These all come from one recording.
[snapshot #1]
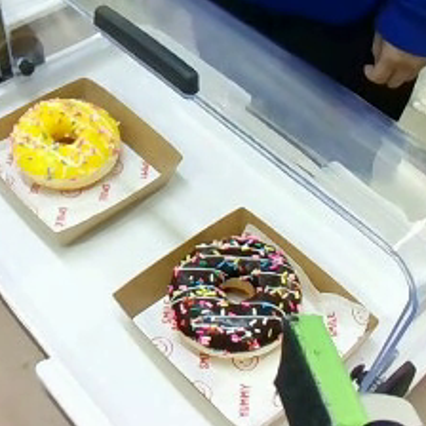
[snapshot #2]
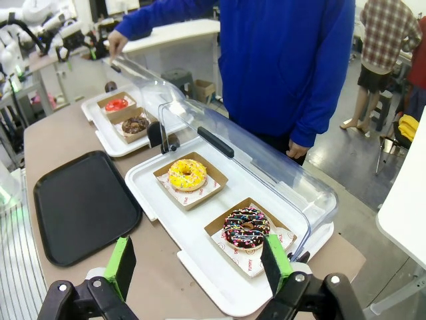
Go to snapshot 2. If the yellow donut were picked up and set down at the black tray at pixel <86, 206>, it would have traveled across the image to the left.
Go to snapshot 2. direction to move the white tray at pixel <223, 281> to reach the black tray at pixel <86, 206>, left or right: left
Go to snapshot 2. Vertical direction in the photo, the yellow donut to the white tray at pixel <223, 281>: down.
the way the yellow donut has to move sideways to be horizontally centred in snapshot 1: right.
